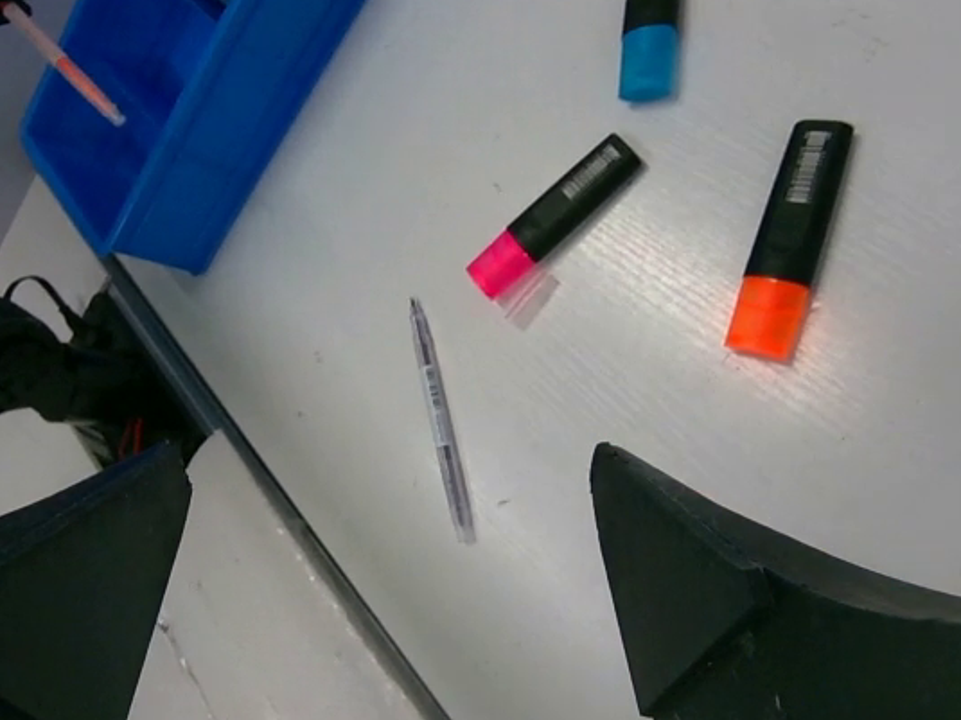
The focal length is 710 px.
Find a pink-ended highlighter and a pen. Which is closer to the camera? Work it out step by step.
Pink-ended highlighter: pixel (555, 214), depth ≈ 36.4 cm
Pen: pixel (424, 347), depth ≈ 41.5 cm
Comparison: 36.4 < 41.5
Closer to the camera: pink-ended highlighter
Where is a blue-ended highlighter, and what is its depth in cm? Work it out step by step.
Position in the image: (647, 78)
Endpoints: (623, 21), (678, 24)
Span in pixels = √((678 - 623)² + (24 - 21)²) = 55 px
Real span ≈ 2.7 cm
Depth = focal length × real span / span in pixels = 710 × 2.7 / 55 = 34.9 cm
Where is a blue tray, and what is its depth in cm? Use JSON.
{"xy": [209, 79], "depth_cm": 44.9}
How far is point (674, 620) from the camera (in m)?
0.101
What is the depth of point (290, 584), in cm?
45.2
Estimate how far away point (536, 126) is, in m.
0.394
